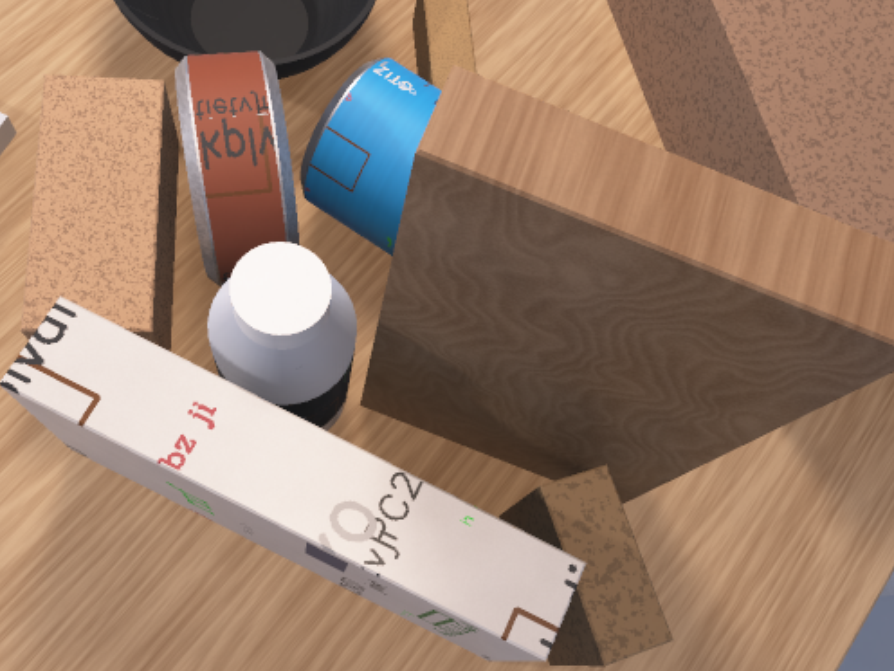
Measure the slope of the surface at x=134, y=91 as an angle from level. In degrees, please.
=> 0 degrees.
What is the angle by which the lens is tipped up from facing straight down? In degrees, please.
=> 22 degrees.
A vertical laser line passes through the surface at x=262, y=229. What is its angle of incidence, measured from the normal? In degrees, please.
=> 59 degrees.
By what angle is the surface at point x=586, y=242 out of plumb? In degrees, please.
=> 0 degrees.
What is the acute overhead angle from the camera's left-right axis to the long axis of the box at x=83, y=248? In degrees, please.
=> 87 degrees.
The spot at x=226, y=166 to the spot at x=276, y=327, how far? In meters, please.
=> 0.07 meters.
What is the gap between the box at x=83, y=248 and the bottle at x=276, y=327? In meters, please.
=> 0.02 meters.
